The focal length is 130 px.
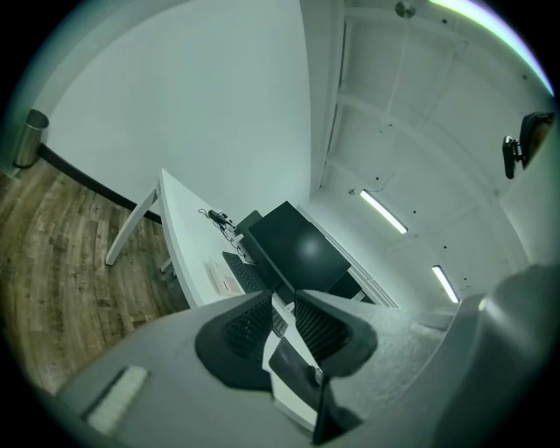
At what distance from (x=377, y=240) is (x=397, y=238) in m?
0.466

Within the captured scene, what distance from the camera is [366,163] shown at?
7.225ft

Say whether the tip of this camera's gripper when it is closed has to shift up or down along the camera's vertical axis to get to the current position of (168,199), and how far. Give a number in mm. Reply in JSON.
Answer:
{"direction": "up", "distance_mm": 145}

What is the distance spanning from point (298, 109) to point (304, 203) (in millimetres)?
2282

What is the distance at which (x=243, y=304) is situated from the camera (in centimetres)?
7.7

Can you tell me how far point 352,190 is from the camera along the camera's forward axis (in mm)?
2451

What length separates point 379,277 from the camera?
7.718ft

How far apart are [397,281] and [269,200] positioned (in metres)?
3.268

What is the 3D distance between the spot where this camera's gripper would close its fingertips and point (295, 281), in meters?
0.532

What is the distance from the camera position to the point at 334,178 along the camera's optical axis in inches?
122.78

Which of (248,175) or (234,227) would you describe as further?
(248,175)

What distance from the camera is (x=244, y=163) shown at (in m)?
1.475

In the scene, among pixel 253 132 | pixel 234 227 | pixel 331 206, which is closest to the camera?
pixel 234 227

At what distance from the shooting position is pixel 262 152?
153.5cm

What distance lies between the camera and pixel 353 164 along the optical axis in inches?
97.51

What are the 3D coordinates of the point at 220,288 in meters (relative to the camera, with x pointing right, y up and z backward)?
(-0.167, -0.181, -0.327)

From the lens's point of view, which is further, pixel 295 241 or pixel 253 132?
pixel 253 132

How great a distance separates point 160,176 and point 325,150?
9.361ft

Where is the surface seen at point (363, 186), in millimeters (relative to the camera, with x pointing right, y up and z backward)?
(1788, 786, -2512)

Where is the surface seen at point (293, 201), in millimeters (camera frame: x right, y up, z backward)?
(302, 490, -2942)

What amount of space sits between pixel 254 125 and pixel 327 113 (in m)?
1.497

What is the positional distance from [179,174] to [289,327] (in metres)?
1.483

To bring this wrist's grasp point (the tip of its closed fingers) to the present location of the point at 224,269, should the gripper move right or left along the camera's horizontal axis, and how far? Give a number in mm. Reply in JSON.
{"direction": "left", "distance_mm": 201}

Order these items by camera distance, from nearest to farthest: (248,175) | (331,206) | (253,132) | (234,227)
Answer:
(234,227) → (253,132) → (248,175) → (331,206)

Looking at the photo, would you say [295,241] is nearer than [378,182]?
Yes

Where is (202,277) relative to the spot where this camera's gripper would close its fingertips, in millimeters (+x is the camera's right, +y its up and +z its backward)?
(-219, -95, -205)

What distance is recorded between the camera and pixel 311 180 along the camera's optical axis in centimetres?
299.9
